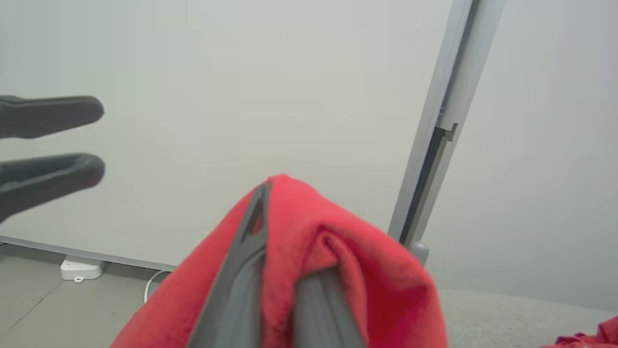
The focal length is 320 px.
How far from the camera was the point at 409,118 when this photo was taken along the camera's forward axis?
0.605 metres

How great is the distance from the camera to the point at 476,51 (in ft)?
1.826

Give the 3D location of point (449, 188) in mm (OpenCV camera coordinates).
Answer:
(277, 29, 655)

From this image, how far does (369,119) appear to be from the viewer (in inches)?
23.83

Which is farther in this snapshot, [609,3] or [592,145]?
[592,145]

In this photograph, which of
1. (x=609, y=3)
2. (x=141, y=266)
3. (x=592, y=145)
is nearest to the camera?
(x=609, y=3)

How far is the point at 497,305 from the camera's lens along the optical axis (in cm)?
39.9

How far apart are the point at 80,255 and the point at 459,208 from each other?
34.97 inches

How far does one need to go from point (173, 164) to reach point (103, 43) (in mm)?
258

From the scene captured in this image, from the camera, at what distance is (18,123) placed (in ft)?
0.323

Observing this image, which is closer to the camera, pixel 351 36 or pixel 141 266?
pixel 351 36

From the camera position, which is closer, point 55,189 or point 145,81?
point 55,189

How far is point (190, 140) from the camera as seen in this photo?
62.4cm

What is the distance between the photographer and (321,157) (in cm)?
63.5

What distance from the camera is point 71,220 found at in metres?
0.703

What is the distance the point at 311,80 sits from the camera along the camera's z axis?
580 mm

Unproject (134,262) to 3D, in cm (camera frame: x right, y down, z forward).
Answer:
(-43.0, 21.7, 74.7)

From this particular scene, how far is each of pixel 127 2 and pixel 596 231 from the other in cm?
101.5

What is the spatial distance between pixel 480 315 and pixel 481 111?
1.207 feet

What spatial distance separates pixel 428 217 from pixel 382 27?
1.257ft

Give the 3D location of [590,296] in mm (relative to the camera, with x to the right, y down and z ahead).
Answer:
(645, 281, 751)

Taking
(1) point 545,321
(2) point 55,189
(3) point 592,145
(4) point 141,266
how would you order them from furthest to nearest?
(4) point 141,266
(3) point 592,145
(1) point 545,321
(2) point 55,189

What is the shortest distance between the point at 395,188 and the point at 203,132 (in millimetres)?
399
